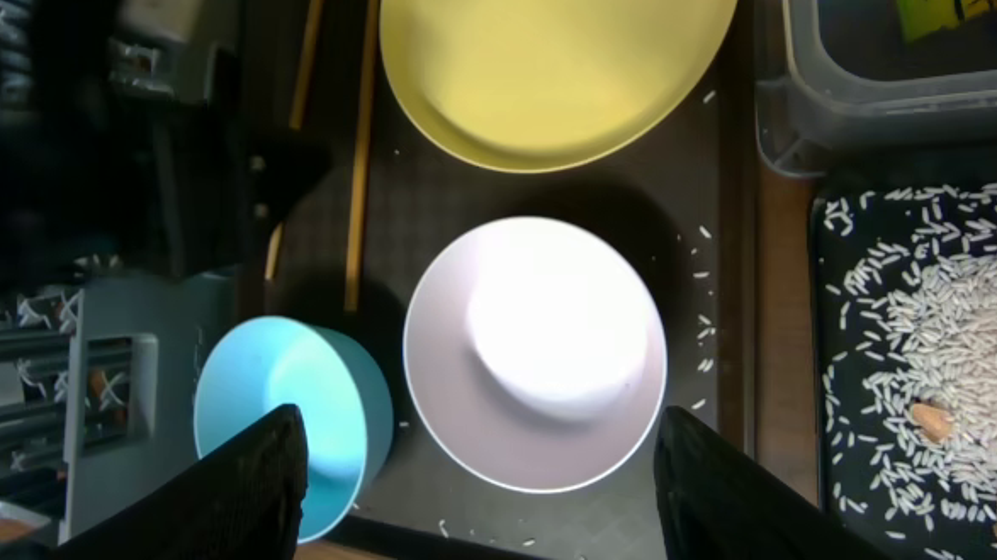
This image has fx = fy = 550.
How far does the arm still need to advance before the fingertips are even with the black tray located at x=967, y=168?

14.1 cm

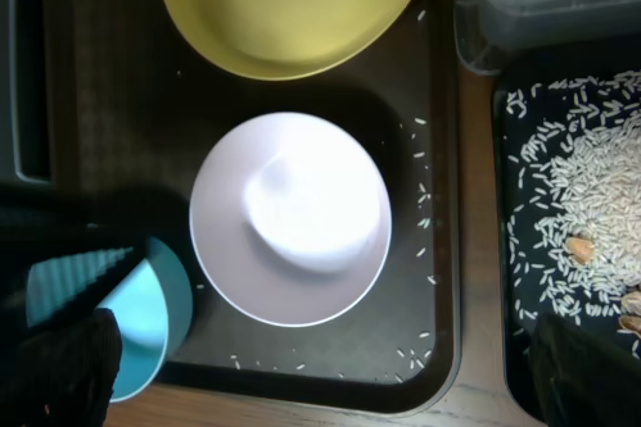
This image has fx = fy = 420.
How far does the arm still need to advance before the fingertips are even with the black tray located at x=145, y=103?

23.7 cm

